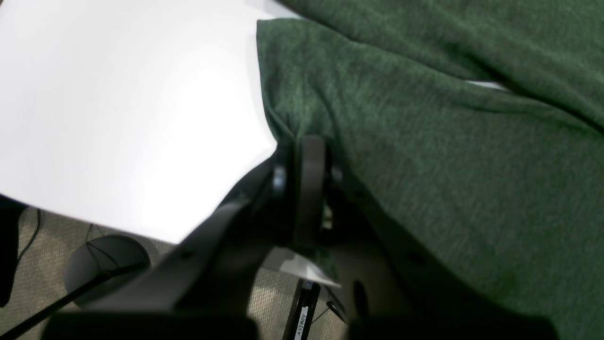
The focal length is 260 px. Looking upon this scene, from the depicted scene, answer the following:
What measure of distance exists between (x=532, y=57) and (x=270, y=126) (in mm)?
157

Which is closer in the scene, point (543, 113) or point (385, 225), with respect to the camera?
point (385, 225)

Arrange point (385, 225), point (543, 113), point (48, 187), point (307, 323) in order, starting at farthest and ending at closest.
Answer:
point (307, 323) → point (543, 113) → point (48, 187) → point (385, 225)

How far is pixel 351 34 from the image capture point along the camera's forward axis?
0.434 ft

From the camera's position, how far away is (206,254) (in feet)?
0.20

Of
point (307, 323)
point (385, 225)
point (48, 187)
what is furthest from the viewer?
point (307, 323)

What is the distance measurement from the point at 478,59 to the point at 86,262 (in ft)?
3.25

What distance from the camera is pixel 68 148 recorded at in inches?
4.25

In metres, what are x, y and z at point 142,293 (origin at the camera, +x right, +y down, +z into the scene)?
(-0.033, 0.024, 0.051)

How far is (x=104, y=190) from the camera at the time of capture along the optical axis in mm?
109

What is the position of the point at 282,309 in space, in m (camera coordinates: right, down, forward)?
(-0.080, 0.442, 0.831)

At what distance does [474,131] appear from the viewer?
14.0 centimetres

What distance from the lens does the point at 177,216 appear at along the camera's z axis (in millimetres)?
112

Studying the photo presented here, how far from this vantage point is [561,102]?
0.15m

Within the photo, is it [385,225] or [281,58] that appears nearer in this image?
[385,225]

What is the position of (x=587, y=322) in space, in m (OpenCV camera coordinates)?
(0.159, 0.085, 0.140)

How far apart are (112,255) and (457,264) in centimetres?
90.8

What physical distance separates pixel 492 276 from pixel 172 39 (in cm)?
19.7

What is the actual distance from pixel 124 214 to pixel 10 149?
0.05m

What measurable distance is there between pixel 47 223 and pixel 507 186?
3.654ft

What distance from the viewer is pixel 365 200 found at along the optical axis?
0.274ft

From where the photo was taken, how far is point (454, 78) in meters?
0.14

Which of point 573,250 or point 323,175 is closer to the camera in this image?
point 323,175
